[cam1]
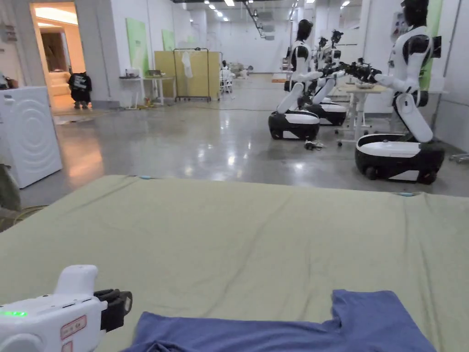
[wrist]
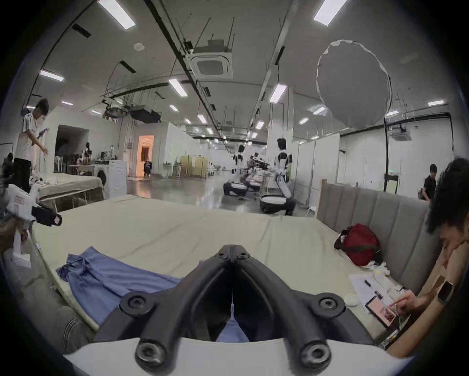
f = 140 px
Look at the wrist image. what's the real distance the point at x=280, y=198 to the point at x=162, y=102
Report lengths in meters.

8.56 m

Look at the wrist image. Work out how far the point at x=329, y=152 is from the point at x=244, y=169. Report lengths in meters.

2.38 m

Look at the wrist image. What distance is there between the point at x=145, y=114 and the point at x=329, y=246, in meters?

7.87 m

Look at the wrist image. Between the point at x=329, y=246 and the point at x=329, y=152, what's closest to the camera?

the point at x=329, y=246

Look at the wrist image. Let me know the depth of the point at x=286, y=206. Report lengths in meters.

2.51 m

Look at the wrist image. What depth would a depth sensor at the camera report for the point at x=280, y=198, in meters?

2.64 m

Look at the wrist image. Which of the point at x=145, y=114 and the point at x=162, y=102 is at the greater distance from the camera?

the point at x=162, y=102

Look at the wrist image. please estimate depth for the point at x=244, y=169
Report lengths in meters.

4.08 m

